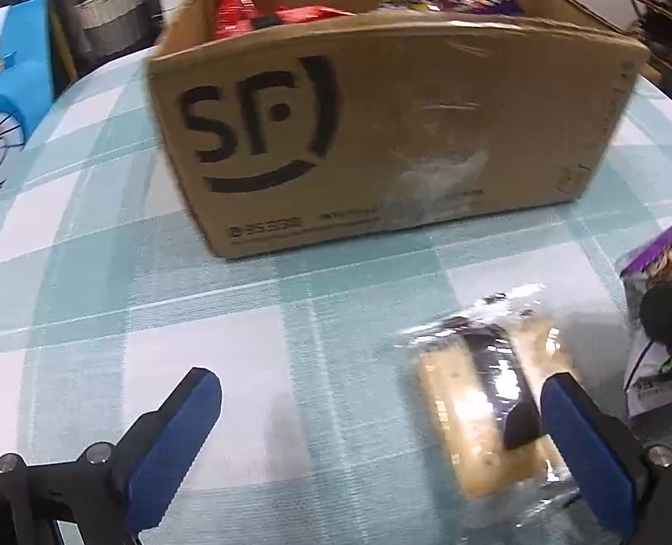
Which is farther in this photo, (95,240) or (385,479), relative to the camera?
(95,240)

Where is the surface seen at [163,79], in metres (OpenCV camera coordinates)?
(-0.064, -0.068, 0.116)

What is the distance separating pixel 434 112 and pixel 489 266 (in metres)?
0.094

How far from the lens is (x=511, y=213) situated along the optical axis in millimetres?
219

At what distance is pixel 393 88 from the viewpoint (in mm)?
136

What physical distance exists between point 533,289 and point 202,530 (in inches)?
7.96

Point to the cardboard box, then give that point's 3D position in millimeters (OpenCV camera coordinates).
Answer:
[392,121], at (22, -63, 149)

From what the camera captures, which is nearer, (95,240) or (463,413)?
(463,413)

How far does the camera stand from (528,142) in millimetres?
168

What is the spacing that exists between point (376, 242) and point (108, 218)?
0.661ft

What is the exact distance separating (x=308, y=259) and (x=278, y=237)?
23 mm

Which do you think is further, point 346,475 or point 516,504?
point 346,475

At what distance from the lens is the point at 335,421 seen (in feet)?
0.532

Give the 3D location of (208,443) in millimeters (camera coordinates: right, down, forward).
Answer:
(-61, 78, 159)

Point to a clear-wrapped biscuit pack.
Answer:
[492,408]

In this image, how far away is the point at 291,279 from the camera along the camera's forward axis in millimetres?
207

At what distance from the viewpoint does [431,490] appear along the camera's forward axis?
14.0 centimetres

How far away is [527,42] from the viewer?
0.121 metres

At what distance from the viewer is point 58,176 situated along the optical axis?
29.9cm
